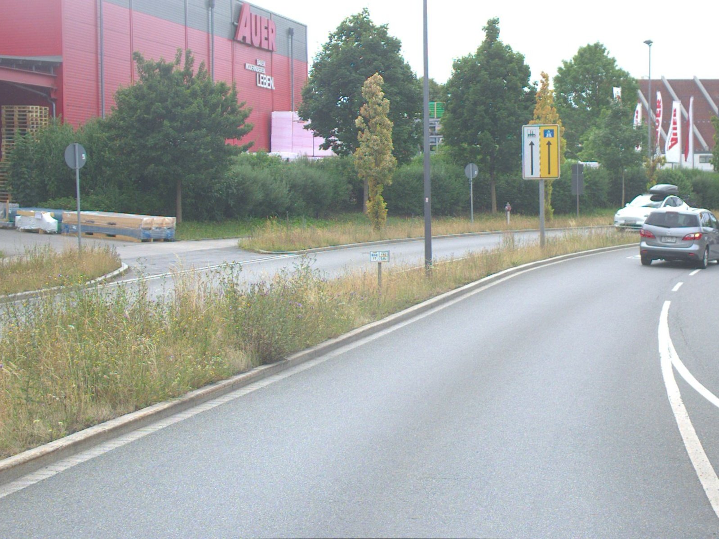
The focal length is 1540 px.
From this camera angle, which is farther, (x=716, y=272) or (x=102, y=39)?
(x=102, y=39)

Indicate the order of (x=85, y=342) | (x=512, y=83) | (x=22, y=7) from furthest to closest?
(x=512, y=83), (x=22, y=7), (x=85, y=342)

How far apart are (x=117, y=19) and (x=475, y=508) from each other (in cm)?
5872

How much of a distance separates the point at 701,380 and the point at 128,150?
40.8 metres

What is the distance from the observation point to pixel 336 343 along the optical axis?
18.4 meters

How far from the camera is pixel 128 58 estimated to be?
66.6 m

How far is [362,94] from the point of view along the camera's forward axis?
6709 centimetres

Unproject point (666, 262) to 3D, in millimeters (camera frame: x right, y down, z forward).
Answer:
(8087, -195, 40538)

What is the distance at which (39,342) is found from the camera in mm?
13765

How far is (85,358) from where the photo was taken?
12.8 metres

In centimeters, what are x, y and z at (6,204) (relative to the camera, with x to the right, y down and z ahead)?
(-1242, -228, 5429)

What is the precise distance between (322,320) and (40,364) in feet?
23.5

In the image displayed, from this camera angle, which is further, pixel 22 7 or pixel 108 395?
pixel 22 7

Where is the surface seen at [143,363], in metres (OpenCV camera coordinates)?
(-1.86, 0.80, 13.26)

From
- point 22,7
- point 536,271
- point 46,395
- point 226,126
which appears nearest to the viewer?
point 46,395

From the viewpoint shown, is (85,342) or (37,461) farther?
(85,342)

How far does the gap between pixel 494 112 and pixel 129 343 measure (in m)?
63.0

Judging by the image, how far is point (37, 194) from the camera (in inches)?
2202

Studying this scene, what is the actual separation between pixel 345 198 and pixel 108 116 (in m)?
13.1

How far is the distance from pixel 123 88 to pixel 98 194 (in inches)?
472

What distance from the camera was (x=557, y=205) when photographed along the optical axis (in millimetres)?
67612

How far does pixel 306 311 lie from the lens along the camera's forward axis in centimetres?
1809

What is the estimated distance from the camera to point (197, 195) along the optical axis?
56.9 metres
